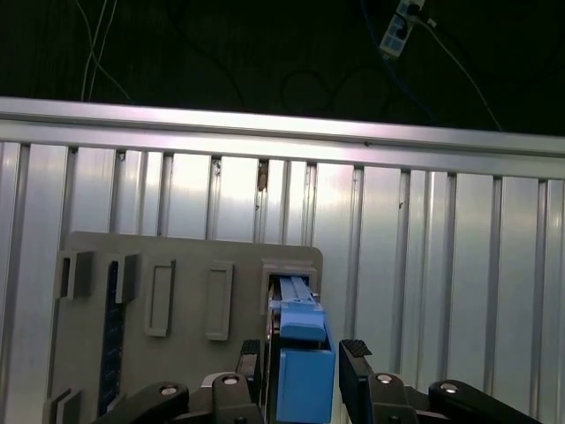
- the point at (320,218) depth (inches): 11.5
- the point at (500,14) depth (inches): 45.2
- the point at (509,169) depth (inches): 11.6
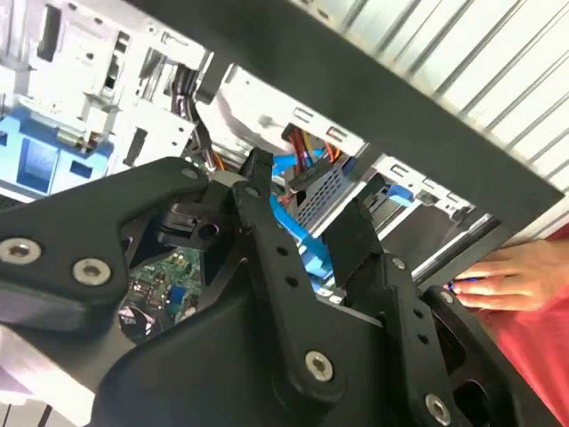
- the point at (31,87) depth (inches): 6.9
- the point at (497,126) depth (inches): 15.0
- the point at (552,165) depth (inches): 16.5
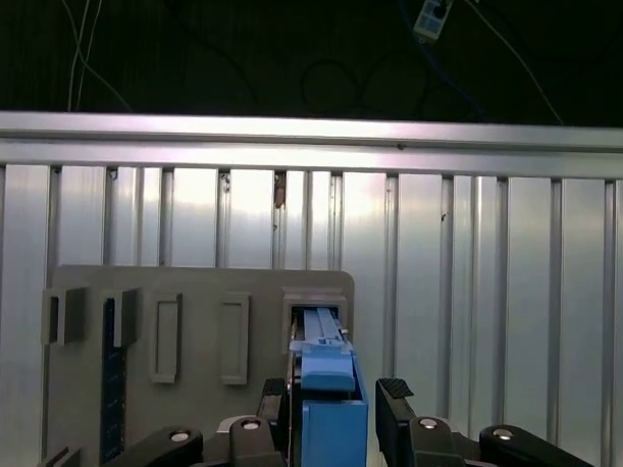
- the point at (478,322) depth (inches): 11.4
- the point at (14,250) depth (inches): 11.1
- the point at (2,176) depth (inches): 11.2
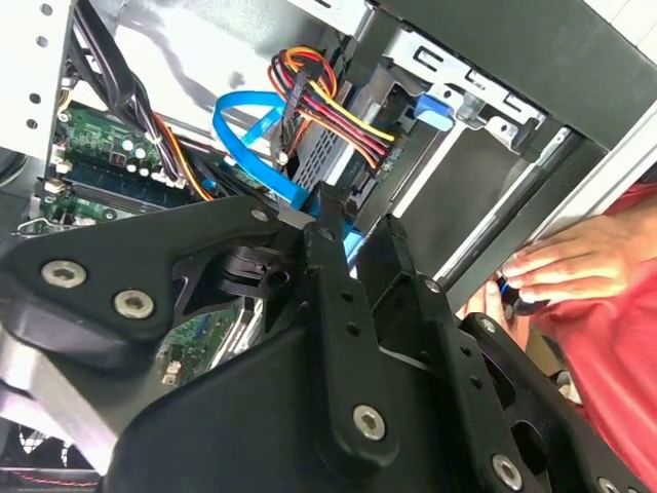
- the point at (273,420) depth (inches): 2.5
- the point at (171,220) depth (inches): 3.6
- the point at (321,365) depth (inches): 2.8
